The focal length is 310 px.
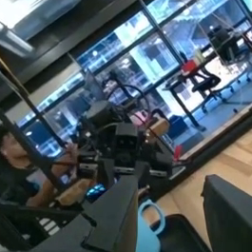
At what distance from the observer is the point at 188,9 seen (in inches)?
162.59

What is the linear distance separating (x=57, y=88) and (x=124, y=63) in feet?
3.054

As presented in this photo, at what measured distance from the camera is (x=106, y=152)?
59.9 centimetres

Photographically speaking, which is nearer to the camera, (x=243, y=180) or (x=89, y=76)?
(x=243, y=180)

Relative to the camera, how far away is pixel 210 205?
0.094 m

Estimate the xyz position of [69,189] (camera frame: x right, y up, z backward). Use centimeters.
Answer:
(-32.5, -37.3, -182.8)

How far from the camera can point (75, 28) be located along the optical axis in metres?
4.134

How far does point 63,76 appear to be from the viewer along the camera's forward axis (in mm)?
4173

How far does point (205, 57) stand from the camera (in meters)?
4.138

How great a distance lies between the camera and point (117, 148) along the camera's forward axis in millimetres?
598

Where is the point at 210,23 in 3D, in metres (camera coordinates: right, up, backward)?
(1.136, 1.373, -4.135)

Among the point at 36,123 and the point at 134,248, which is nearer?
the point at 134,248

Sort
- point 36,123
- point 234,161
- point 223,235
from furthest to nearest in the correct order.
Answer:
1. point 36,123
2. point 234,161
3. point 223,235

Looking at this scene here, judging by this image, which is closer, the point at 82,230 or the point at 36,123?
the point at 82,230

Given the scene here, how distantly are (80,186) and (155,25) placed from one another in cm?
291.9

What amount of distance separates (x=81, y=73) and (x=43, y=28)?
2.402 feet

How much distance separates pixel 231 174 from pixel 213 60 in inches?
148.81

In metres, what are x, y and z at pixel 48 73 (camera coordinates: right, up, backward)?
(-1.009, 0.678, -4.164)

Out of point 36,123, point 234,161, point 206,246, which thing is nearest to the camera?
point 206,246

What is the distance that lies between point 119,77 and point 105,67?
0.232 m

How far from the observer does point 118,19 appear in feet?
13.637

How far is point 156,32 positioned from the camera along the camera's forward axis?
414.3 cm
